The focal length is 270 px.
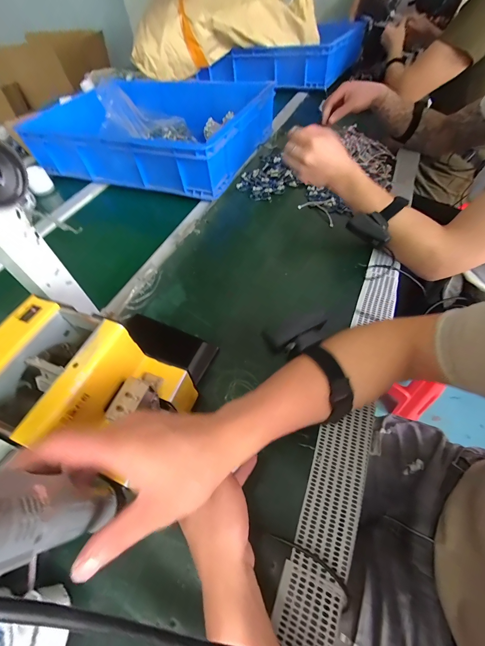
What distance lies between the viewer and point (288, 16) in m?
0.969

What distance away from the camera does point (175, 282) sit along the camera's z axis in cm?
49.6

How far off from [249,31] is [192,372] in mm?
1310

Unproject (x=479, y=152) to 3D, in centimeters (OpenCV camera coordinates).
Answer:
(71.6, -51.7, 83.4)

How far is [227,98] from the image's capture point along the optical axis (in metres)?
0.794

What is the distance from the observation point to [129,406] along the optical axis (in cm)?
26.3

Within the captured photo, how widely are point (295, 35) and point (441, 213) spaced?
2.744 feet

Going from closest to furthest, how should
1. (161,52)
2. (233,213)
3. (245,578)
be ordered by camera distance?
(245,578) → (233,213) → (161,52)

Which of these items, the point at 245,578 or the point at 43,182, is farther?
the point at 43,182

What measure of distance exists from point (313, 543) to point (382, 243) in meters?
0.429

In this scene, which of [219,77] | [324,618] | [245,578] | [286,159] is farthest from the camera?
[219,77]

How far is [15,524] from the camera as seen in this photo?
0.404ft

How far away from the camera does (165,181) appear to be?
0.650 metres

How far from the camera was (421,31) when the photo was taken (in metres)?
0.907

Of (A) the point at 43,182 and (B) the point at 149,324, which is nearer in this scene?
(B) the point at 149,324

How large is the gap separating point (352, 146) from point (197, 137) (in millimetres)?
498

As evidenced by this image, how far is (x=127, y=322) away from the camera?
1.470 feet

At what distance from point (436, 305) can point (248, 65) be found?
1096 mm

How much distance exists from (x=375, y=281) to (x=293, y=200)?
30.6 cm

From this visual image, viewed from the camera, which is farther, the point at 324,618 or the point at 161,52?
the point at 161,52

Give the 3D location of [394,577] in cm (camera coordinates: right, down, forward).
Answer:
(19.6, 33.1, 35.9)

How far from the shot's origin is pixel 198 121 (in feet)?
2.825

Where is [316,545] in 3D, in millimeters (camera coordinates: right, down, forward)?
(72, 218, 269)
